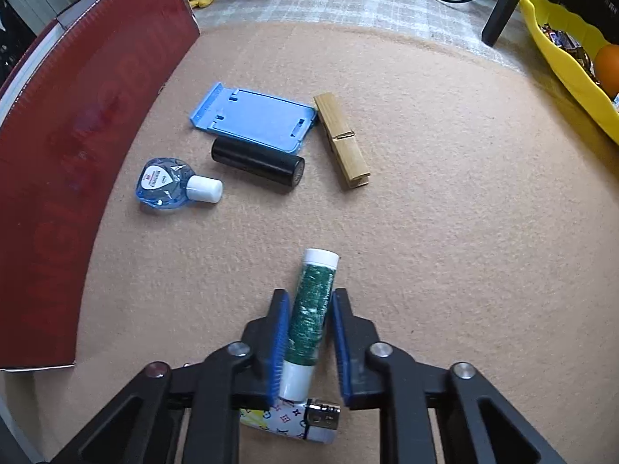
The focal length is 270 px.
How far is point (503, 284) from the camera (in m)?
0.118
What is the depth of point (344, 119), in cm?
14.0
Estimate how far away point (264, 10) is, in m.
0.205
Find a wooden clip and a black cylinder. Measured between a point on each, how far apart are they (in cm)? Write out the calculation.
Wooden clip: pixel (341, 140), depth ~ 13.7 cm
Black cylinder: pixel (257, 160), depth ~ 13.7 cm
Offset across the image ~ 4.5 cm
Depth offset = 13.7 - 13.7 = 0.0 cm
Distance = sqrt(offset across the image**2 + depth offset**2) = sqrt(4.5**2 + 0.0**2) = 4.5 cm
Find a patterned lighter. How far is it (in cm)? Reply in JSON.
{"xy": [294, 419], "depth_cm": 10.3}
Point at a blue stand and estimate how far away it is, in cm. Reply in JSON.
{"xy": [255, 116], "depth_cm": 15.6}
